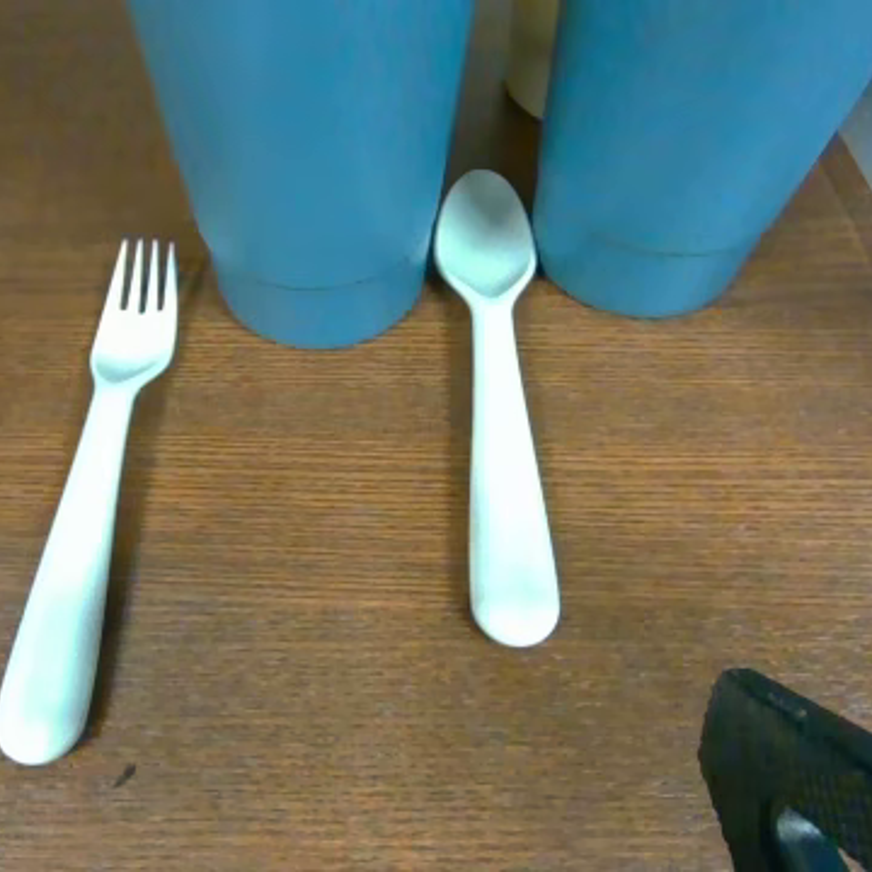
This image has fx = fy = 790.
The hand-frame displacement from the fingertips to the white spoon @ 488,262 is 2 inches right, 0 inches up and 7 inches forward.
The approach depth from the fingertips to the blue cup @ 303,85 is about 4 inches.
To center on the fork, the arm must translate left.
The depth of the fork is 7 inches.
